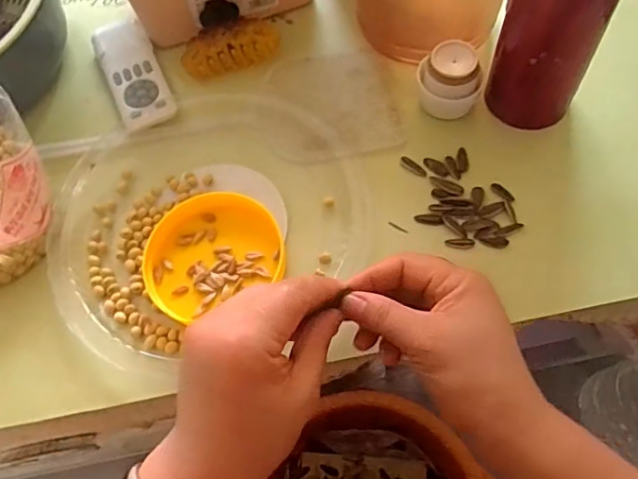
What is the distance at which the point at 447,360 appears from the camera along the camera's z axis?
0.877ft

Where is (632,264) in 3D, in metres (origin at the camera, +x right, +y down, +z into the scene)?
(0.227, 0.018, 0.371)

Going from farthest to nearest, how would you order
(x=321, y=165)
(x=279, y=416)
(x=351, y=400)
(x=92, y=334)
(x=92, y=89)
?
(x=351, y=400), (x=92, y=89), (x=321, y=165), (x=92, y=334), (x=279, y=416)

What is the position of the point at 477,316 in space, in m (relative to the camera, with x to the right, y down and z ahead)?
(0.083, 0.040, 0.274)

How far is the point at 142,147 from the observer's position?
436 millimetres

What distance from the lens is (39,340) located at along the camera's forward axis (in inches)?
15.07

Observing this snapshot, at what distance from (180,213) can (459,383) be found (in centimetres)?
23.5

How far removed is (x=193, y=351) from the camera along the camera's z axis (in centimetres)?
26.0

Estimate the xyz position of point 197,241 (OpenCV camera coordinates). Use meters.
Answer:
(-0.090, 0.001, 0.393)

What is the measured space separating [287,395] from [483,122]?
0.284 metres

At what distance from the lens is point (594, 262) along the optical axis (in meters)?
0.375

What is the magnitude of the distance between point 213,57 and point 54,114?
0.506 feet

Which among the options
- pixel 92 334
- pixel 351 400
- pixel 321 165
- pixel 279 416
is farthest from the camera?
pixel 351 400

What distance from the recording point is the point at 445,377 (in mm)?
266

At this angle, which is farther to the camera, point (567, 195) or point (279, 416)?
point (567, 195)

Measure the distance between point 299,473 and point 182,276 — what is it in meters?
0.328

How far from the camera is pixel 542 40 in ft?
1.161

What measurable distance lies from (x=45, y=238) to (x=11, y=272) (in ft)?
0.109

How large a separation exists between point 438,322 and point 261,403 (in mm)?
101

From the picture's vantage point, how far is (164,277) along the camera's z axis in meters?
0.383

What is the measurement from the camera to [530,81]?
15.16 inches

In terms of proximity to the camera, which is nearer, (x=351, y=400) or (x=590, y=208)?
(x=590, y=208)

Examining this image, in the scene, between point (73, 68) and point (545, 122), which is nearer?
point (545, 122)
